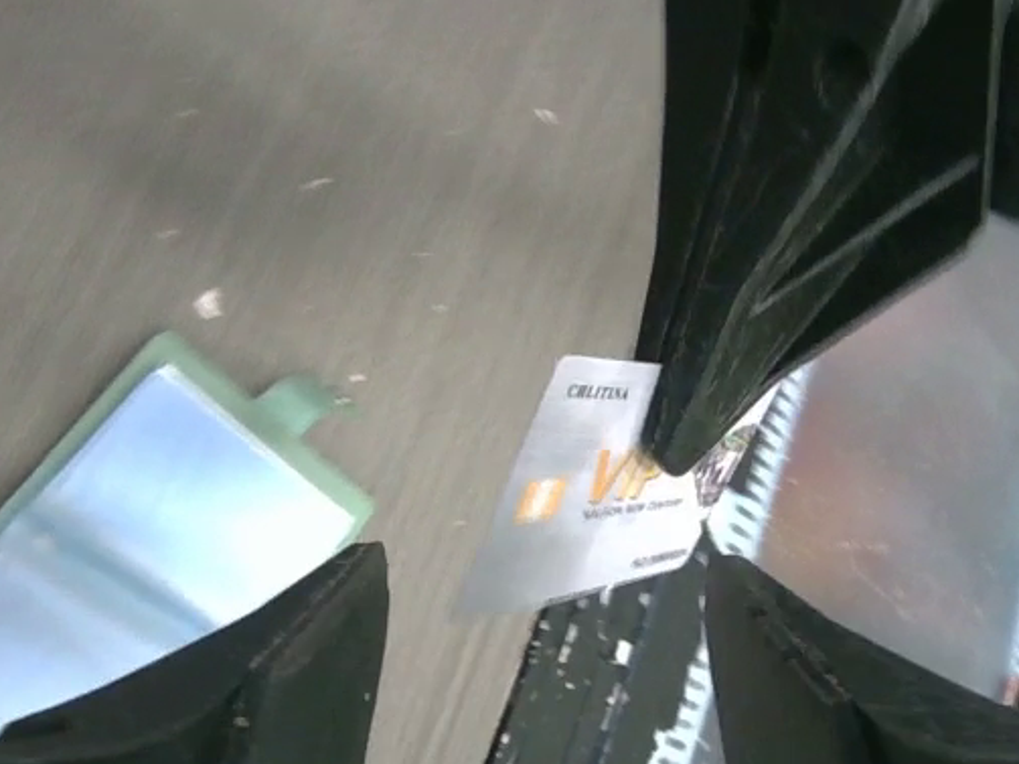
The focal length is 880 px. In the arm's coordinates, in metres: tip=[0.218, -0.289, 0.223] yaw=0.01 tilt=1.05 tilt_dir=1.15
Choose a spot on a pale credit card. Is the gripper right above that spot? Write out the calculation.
Pale credit card: at (596, 519)
Going straight down, the gripper lands at: (507, 556)
Gap right in the picture: about 0.024 m
Gap up in the picture: about 0.006 m
Picture right, in the arm's axes = (cos(yaw), sin(yaw)) = (cos(0.01), sin(0.01)) = (1.000, 0.010)
Picture up, in the arm's axes = (-sin(yaw), cos(yaw)) = (-0.010, 1.000)
Move = gap right * picture right + gap up * picture up = 0.024 * (1.000, 0.010) + 0.006 * (-0.010, 1.000) = (0.024, 0.006) m
Target = tip + move = (0.218, -0.289) + (0.024, 0.006) = (0.242, -0.283) m
Length of the move = sqrt(0.024^2 + 0.006^2) = 0.025 m
Lined up (within 0.02 m)? 0.025 >= 0.02, so no
